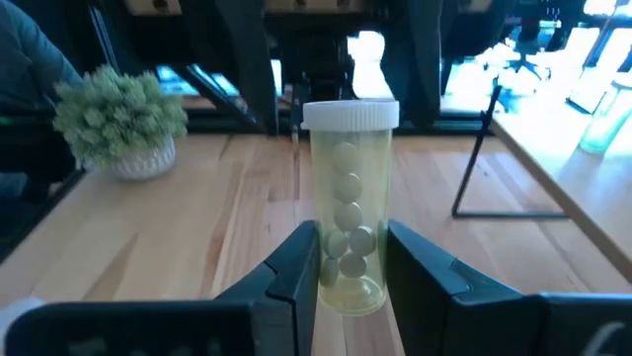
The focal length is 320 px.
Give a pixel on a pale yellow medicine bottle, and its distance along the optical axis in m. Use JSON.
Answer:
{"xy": [348, 207], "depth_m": 0.100}

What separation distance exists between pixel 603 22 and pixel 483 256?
8.498 ft

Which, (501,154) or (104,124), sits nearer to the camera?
(104,124)

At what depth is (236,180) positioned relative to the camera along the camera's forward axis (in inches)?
18.63

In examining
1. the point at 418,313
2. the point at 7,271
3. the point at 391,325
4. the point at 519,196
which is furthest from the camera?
the point at 519,196

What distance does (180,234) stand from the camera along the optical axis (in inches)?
15.11

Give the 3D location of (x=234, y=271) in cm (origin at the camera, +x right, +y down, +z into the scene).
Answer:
(-9.5, 10.1, 34.5)

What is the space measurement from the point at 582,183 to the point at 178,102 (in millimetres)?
468

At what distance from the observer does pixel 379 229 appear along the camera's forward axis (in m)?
0.103

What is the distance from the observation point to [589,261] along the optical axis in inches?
14.68

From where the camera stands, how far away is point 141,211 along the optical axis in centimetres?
41.2

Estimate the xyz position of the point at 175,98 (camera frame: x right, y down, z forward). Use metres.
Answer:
(-0.206, -0.111, 0.445)

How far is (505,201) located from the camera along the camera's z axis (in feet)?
1.494

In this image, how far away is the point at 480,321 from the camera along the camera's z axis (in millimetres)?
49

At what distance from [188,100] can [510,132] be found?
57.6cm

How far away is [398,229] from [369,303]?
0.028m

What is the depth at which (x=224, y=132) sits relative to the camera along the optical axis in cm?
57.7

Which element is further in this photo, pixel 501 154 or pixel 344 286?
pixel 501 154
